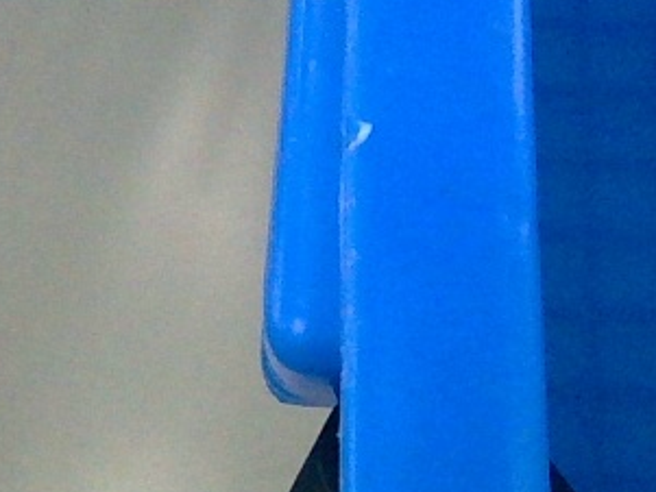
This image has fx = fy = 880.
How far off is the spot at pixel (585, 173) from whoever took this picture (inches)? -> 9.4 inches
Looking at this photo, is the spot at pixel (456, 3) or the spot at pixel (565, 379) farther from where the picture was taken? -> the spot at pixel (565, 379)
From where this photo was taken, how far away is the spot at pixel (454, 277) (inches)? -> 2.6 inches
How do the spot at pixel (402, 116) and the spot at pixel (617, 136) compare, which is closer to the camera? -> the spot at pixel (402, 116)
